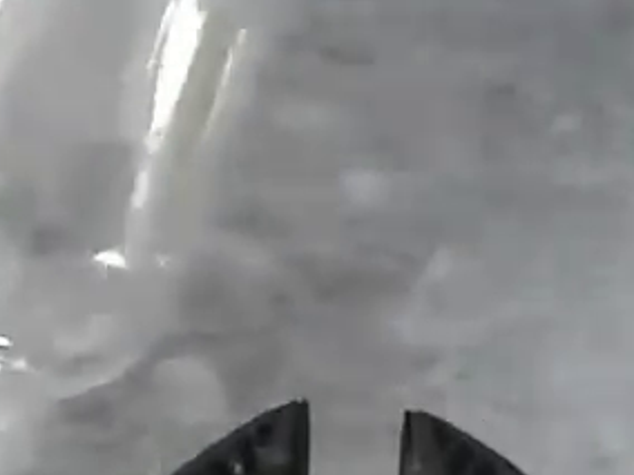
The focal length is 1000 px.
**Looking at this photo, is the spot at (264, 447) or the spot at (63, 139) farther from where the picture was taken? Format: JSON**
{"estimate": "spot at (63, 139)"}

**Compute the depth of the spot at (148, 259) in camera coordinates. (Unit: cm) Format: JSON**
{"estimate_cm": 16.6}

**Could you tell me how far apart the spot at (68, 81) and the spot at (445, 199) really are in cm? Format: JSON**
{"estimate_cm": 6.2}

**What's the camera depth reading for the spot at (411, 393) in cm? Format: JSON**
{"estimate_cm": 17.2}

